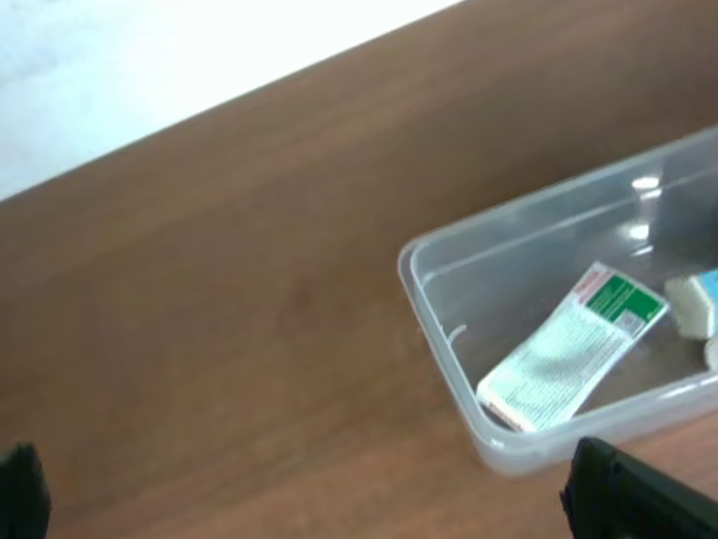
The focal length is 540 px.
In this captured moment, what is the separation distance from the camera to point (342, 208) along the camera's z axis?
48.4cm

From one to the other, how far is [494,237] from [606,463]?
0.259 metres

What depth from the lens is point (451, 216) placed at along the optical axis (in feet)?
1.507

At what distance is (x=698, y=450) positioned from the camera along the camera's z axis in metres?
0.330

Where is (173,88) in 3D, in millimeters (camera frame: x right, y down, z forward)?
(-202, -196, 570)

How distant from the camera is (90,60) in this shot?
517 mm

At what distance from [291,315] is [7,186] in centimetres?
39.0

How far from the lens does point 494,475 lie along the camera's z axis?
33.8 cm

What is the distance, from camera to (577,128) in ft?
1.614

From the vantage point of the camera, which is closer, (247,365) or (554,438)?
(554,438)

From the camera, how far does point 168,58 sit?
54.6 cm

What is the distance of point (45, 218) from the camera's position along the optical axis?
1.787 ft

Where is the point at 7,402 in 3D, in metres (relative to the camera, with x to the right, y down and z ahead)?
(-0.293, 0.111, 0.420)

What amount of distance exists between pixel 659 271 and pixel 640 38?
273 millimetres

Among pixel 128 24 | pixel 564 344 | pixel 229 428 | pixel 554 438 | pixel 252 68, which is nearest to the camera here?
pixel 554 438

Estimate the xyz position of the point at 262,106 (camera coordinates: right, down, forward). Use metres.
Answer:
(-0.107, -0.178, 0.588)

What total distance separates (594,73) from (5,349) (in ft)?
1.966

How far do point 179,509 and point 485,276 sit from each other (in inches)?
10.16

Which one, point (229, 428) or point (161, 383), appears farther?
point (161, 383)

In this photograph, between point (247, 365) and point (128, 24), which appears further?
point (128, 24)

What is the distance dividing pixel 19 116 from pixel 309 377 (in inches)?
16.23

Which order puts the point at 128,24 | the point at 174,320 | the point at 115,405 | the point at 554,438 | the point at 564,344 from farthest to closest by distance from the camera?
the point at 128,24 → the point at 174,320 → the point at 115,405 → the point at 564,344 → the point at 554,438

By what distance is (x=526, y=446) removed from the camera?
25.4 cm
